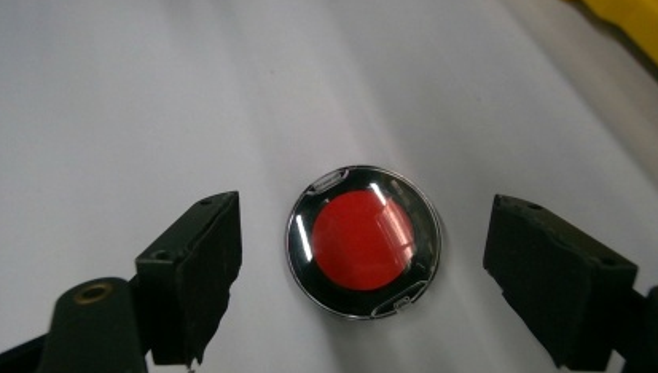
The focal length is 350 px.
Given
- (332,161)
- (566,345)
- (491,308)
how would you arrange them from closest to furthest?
(566,345), (491,308), (332,161)

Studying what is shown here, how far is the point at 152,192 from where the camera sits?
0.544 feet

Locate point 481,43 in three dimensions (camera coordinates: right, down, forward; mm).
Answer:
(78, -73, 176)

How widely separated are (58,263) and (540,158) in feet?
0.729

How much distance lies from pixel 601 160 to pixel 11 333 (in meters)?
0.264

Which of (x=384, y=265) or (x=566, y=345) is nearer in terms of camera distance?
(x=566, y=345)

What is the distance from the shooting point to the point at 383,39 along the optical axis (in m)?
0.184

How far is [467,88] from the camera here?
0.549ft

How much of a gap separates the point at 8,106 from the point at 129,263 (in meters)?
0.129

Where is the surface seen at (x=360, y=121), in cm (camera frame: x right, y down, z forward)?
(1.5, -3.1, 16.7)

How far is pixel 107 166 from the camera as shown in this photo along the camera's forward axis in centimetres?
17.4

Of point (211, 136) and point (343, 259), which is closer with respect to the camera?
point (343, 259)

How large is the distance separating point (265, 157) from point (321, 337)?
84 mm

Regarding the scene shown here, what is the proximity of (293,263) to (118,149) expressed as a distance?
0.113 meters

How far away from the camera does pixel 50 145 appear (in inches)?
7.17

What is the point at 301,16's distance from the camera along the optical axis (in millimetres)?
196

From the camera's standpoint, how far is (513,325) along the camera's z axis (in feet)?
0.421

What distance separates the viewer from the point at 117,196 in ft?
0.548

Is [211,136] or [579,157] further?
[211,136]

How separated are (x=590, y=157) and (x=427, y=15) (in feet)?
0.350

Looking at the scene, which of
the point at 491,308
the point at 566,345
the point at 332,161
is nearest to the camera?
the point at 566,345

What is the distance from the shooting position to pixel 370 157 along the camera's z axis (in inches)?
6.30

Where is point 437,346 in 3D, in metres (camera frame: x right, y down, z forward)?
(0.040, 0.060, 0.129)
